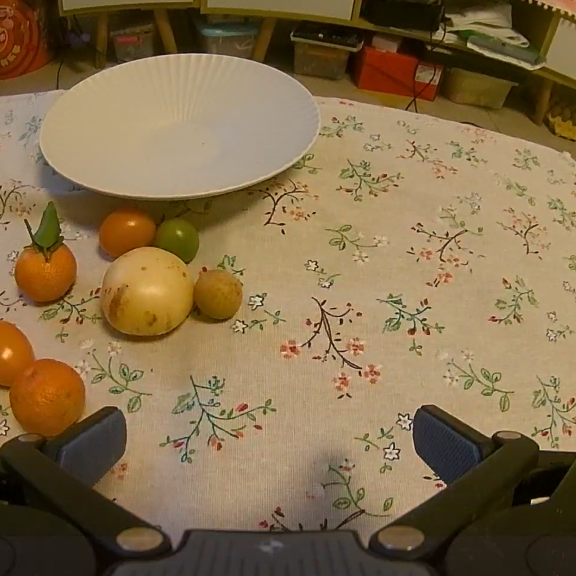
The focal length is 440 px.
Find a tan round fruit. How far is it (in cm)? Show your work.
Pixel: (218, 291)
Edge pixels: (194, 286), (241, 302)
Size in the image = √((241 - 194)² + (302 - 286)²) = 50 px
Real size ≈ 2.6 cm
Depth = focal length × real size / size in the image = 440 × 2.6 / 50 = 22.9 cm
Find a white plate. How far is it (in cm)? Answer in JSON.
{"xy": [182, 124], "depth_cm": 34.8}
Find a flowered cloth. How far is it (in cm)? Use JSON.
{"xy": [456, 266], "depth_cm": 27.6}
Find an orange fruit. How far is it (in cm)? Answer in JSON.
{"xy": [46, 398], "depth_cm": 18.1}
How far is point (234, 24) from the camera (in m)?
0.998
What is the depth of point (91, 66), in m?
1.075
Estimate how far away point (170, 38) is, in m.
1.021
